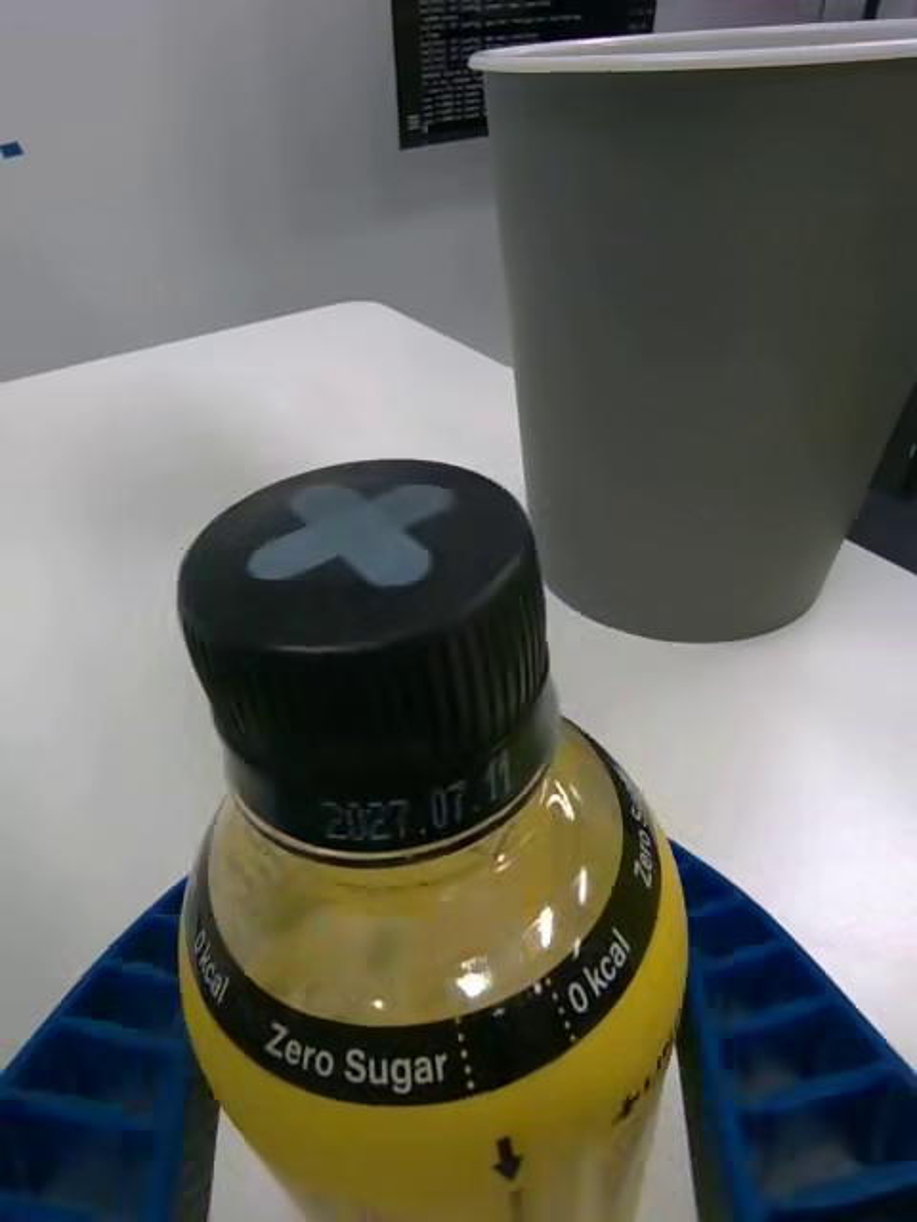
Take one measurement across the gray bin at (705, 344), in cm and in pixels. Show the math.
Actual size ≈ 29.0 cm
Edges: (692, 33), (729, 641)
Size in the image = √((729 - 692)² + (641 - 33)²) = 609 px
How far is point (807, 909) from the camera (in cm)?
25.1
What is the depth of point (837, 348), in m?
0.258
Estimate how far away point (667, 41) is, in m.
0.351
